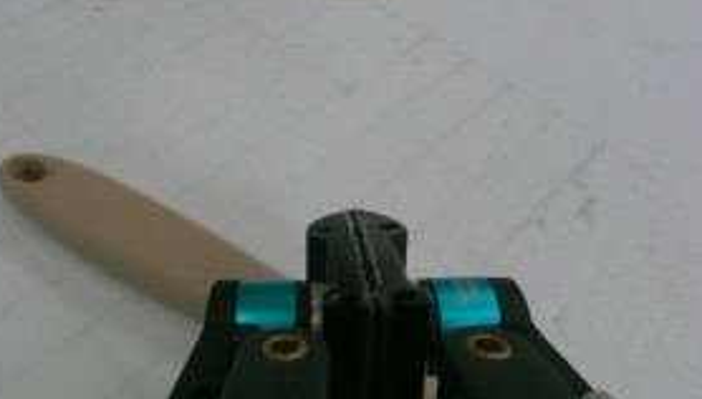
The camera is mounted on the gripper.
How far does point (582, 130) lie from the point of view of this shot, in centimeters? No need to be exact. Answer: 20
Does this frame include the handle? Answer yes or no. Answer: Yes
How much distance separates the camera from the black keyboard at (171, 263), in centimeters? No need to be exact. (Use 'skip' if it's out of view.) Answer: skip
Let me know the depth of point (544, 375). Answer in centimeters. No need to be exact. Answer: 6
